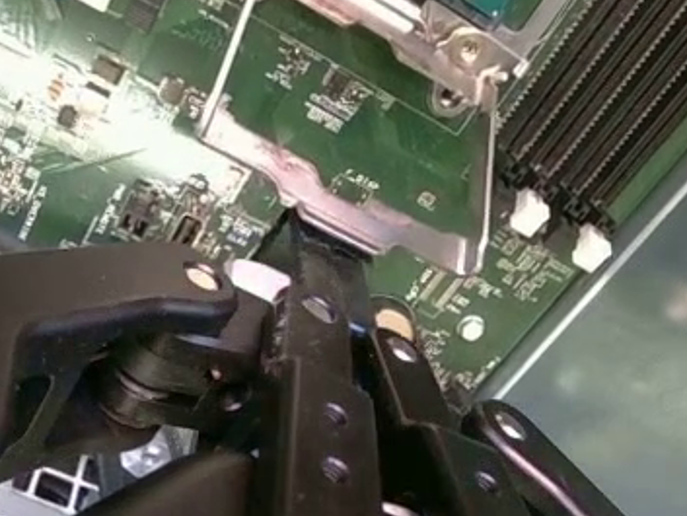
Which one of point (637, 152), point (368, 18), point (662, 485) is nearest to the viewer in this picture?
point (368, 18)

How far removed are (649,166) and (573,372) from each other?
6.0cm

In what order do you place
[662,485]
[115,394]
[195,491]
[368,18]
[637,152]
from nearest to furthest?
1. [195,491]
2. [115,394]
3. [368,18]
4. [637,152]
5. [662,485]

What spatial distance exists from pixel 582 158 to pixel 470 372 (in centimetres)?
7.3

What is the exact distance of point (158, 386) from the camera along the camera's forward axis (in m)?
0.106

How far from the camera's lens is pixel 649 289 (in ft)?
0.691

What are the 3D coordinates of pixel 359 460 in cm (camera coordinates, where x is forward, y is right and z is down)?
(8.6, 0.2, 2.3)

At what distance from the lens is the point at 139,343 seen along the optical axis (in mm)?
103

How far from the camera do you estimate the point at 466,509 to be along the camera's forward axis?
0.287ft

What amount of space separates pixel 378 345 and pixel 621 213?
11.5 centimetres

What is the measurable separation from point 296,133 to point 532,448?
0.351 ft

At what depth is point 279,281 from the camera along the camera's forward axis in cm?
13.7

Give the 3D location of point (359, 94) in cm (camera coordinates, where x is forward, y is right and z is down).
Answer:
(19.5, 0.3, -4.0)

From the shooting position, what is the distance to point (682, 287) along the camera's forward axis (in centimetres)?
20.7

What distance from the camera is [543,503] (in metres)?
0.111

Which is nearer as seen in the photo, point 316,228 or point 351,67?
point 316,228

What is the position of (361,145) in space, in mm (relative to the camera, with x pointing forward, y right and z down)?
(201, 4, -29)

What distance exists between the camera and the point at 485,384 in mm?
240

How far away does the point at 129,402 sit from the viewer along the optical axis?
105 millimetres

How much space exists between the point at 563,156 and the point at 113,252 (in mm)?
134

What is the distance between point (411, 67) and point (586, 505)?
0.116m

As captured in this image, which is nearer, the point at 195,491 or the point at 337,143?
the point at 195,491

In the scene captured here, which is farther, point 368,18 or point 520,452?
point 368,18
